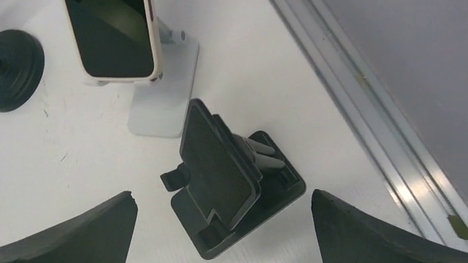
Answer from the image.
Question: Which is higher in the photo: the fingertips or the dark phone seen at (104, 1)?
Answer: The dark phone seen at (104, 1) is higher in the photo.

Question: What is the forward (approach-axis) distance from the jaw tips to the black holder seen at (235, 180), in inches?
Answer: Still 0.8 inches.

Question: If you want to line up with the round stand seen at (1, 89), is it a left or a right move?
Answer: From what I can see, left.

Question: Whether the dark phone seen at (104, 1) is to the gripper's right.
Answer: no

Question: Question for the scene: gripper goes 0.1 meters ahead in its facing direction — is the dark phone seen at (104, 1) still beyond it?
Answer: yes

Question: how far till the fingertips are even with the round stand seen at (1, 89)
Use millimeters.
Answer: 239 millimeters ahead.

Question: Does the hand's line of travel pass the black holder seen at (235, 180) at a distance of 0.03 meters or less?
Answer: yes

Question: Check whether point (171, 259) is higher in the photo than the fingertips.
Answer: No.

